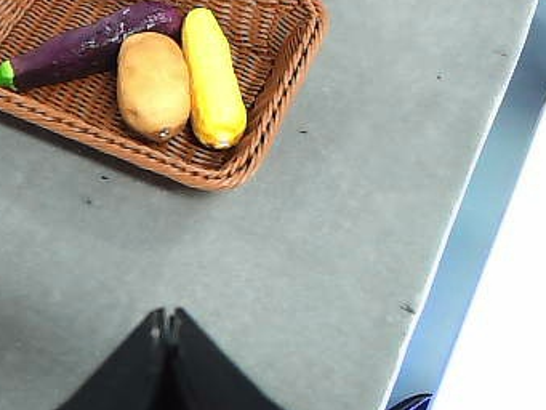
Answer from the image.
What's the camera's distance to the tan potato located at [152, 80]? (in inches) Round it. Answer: 21 inches
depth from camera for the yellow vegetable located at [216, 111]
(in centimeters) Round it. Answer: 54 centimeters
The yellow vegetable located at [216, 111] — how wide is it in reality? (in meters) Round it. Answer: 0.03 meters
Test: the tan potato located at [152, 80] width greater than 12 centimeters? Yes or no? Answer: no
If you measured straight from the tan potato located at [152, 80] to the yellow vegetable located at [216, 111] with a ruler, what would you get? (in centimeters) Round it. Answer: 5 centimeters
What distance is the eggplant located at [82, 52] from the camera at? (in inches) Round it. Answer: 23 inches
